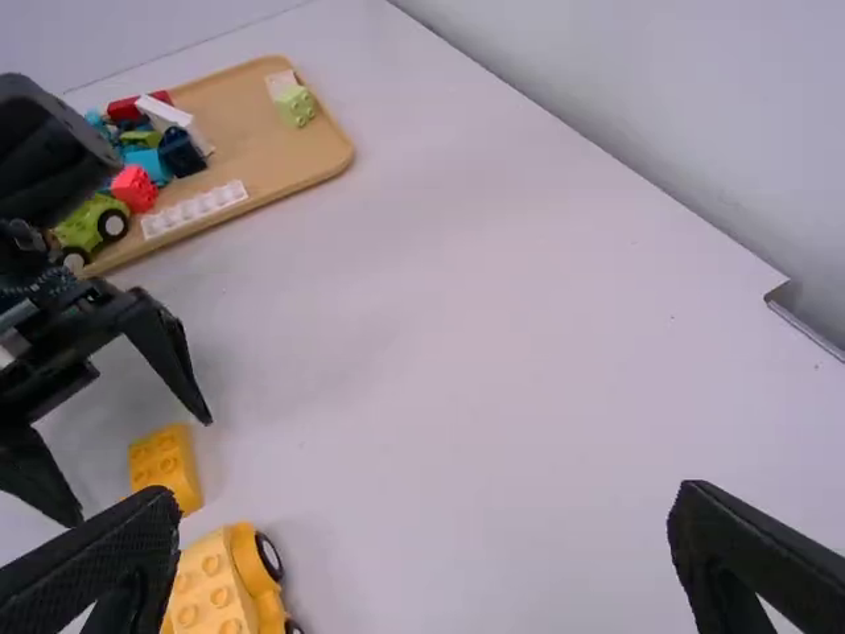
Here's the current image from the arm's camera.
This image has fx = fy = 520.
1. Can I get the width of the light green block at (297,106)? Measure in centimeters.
Roughly 3.8 centimeters
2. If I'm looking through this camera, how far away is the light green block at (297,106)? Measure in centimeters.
Roughly 52.6 centimeters
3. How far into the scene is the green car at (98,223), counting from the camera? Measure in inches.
Roughly 17.7 inches
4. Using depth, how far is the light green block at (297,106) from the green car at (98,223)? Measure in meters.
Roughly 0.220 meters
